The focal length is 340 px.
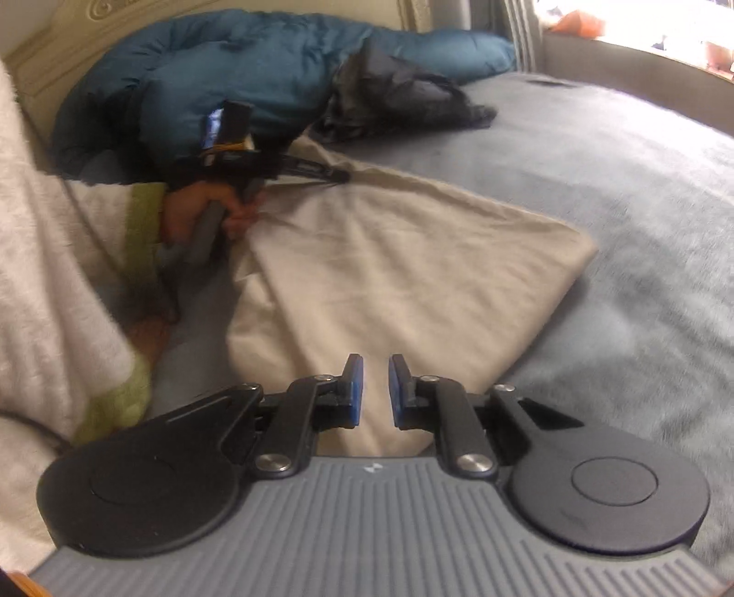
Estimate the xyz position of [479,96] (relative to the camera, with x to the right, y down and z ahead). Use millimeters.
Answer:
(274, -506, 746)

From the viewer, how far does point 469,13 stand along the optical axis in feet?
3.99

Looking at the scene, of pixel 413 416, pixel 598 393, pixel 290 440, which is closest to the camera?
pixel 290 440

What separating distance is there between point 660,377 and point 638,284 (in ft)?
0.29

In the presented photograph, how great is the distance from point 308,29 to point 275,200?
0.59m

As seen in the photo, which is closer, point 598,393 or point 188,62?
point 598,393

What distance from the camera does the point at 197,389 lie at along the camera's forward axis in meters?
0.26

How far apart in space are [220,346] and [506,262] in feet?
0.84

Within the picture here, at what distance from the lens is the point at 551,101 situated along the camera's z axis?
2.158ft

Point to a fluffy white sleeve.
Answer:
(46, 276)

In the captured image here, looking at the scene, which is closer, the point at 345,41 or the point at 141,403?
the point at 141,403

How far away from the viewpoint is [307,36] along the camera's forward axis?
63.0 centimetres

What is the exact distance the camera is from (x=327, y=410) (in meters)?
0.09

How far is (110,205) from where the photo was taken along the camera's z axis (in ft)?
0.88

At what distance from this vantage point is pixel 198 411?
0.237 ft

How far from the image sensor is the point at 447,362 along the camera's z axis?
0.20 m

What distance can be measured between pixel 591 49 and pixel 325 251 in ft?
5.48

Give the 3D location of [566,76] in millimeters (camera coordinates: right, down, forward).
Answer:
(924, -1038, 1199)
